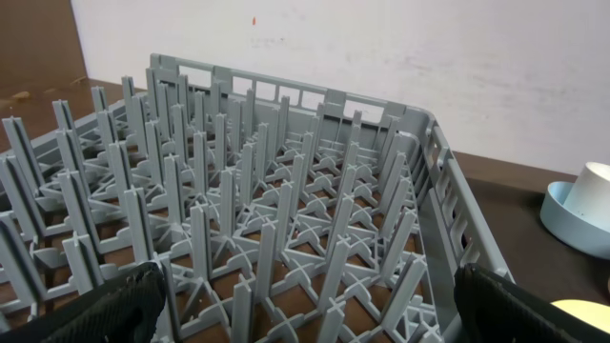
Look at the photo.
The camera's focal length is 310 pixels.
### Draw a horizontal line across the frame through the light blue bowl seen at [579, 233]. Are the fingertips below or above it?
Below.

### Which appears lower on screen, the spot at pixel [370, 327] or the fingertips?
The spot at pixel [370, 327].

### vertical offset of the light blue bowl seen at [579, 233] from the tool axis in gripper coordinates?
Down 16.4 centimeters.

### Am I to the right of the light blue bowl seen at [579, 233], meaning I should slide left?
No.

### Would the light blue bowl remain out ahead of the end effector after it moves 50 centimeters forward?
No.

